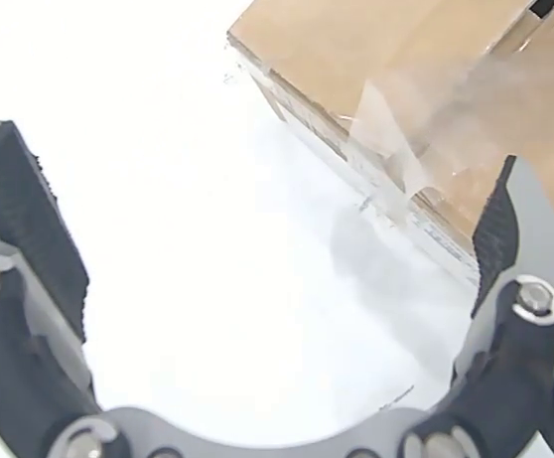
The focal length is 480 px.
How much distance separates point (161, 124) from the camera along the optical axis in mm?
428

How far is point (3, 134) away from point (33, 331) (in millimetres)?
46

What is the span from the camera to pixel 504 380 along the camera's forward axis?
78 mm

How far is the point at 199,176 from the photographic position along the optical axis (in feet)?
1.38

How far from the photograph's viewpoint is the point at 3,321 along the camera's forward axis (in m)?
0.08

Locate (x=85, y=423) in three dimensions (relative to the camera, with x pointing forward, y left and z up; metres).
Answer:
(0.067, 0.025, -0.026)

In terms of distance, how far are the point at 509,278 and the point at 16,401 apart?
8.6cm

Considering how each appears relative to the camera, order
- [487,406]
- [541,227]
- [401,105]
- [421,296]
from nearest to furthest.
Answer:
[487,406] → [541,227] → [401,105] → [421,296]

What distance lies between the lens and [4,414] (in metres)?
0.07

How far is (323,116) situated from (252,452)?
0.19 m

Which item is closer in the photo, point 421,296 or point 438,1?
point 438,1

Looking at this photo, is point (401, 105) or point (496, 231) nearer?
point (496, 231)

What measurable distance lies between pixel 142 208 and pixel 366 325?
214mm

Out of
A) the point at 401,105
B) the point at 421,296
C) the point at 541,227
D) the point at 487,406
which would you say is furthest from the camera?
the point at 421,296

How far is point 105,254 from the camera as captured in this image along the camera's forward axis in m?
0.43

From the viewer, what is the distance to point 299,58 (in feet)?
0.79

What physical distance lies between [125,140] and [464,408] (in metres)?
0.41

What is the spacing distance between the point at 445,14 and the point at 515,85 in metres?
0.05

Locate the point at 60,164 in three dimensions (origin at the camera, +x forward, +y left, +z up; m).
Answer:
(0.441, 0.206, 0.060)

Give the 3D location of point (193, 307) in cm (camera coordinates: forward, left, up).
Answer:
(41.3, 7.0, -6.4)

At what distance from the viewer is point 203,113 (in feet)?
1.39

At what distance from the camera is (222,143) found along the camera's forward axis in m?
0.42

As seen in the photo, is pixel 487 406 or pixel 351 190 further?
pixel 351 190
